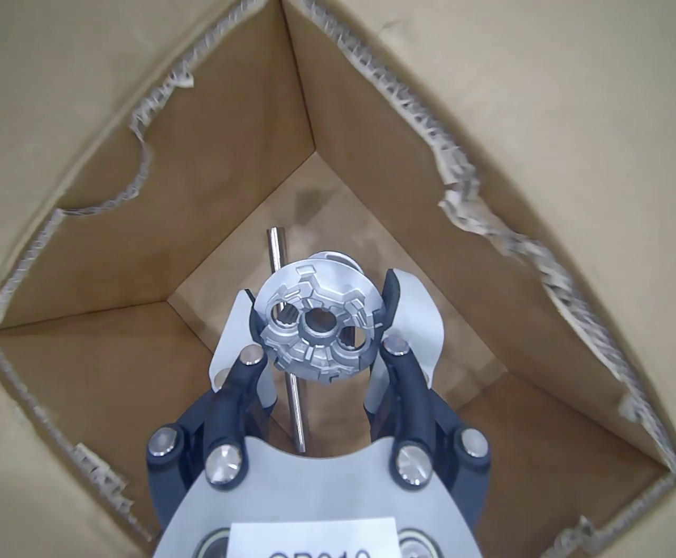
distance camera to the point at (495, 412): 215 mm
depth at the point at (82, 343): 169 mm
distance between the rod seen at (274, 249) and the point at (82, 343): 156 mm
